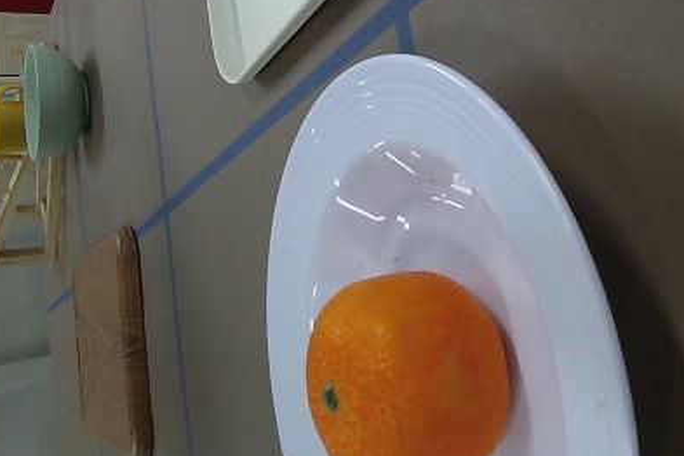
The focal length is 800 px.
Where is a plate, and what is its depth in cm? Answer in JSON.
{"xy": [409, 173], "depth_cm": 28.6}
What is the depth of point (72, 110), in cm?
90.7
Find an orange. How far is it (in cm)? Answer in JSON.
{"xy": [409, 394], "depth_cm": 23.3}
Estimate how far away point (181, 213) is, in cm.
61.8
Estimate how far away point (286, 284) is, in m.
0.35
